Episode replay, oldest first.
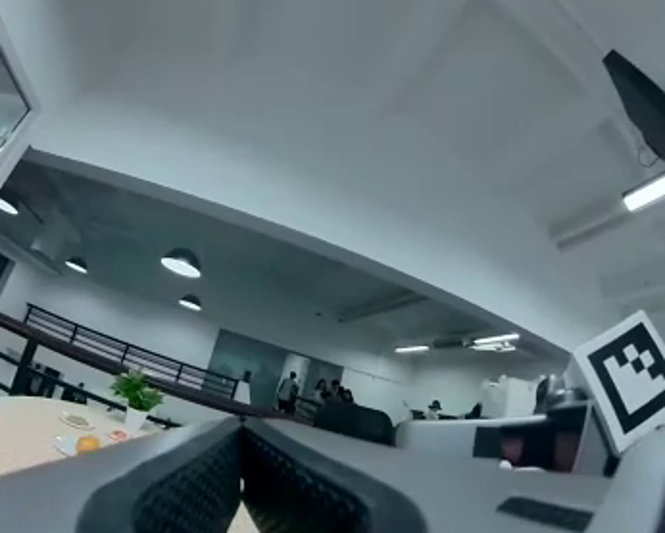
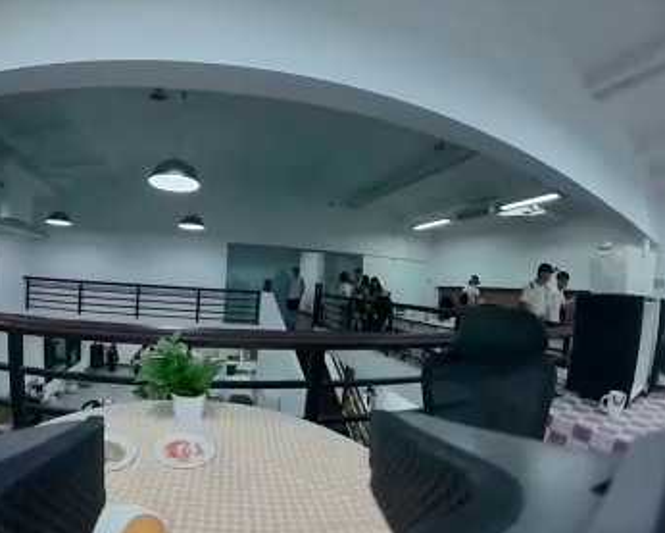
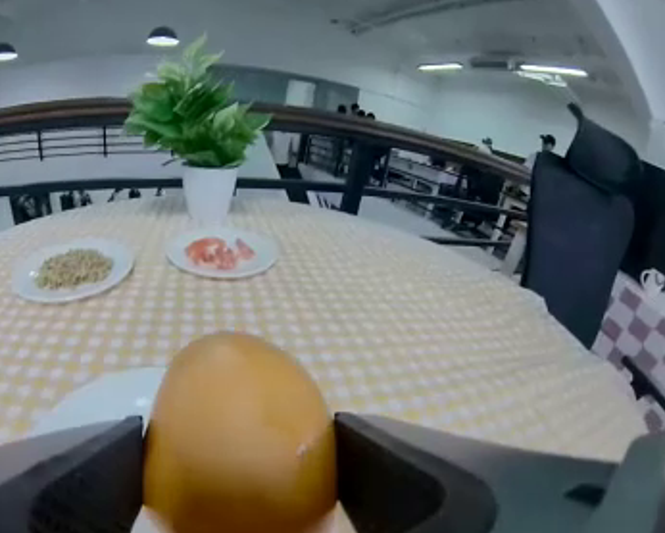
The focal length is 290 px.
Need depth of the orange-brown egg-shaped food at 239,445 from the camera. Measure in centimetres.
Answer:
6 cm
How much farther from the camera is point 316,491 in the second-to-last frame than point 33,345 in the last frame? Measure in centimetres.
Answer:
39 cm
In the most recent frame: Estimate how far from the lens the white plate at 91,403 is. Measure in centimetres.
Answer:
14 cm
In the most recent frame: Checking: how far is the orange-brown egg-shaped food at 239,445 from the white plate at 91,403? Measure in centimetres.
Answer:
16 cm
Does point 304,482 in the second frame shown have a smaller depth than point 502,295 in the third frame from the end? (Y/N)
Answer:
Y
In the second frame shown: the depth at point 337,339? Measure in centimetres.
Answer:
131 cm
